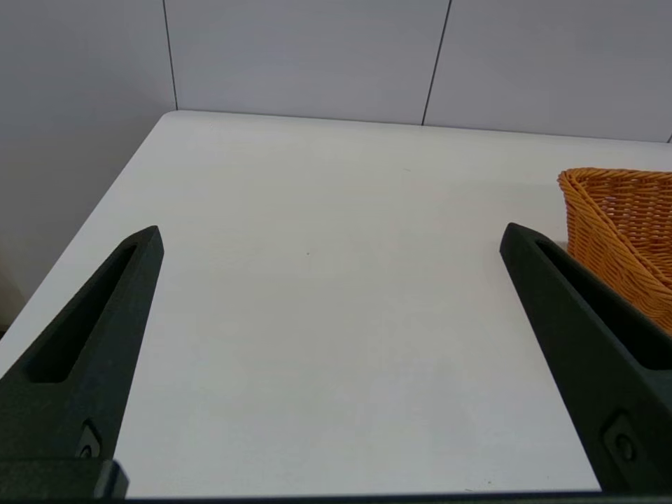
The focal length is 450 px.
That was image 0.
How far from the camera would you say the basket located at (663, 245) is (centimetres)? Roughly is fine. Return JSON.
{"estimate_cm": 50}
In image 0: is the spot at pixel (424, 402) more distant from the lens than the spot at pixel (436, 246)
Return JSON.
{"estimate": false}
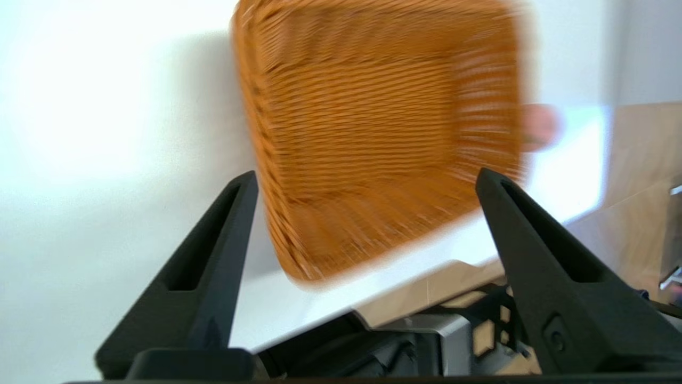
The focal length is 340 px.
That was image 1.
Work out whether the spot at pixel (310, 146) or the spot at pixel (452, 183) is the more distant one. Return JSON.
{"estimate": "spot at pixel (452, 183)"}
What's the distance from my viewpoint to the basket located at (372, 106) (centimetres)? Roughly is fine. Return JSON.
{"estimate_cm": 35}
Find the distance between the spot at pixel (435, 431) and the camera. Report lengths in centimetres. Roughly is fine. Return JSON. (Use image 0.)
{"estimate_cm": 32}
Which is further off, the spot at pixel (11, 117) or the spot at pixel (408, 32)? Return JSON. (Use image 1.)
{"estimate": "spot at pixel (408, 32)"}
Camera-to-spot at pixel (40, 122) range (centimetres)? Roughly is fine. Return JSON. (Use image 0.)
{"estimate_cm": 70}
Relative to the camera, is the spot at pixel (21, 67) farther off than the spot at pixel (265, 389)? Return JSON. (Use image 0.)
{"estimate": true}
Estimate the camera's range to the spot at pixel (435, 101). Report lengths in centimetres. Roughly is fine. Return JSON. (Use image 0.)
{"estimate_cm": 71}
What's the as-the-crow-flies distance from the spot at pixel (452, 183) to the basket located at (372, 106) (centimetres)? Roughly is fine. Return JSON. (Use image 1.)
{"estimate_cm": 12}
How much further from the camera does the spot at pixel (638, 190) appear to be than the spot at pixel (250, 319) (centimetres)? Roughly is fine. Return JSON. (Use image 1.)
{"estimate_cm": 181}
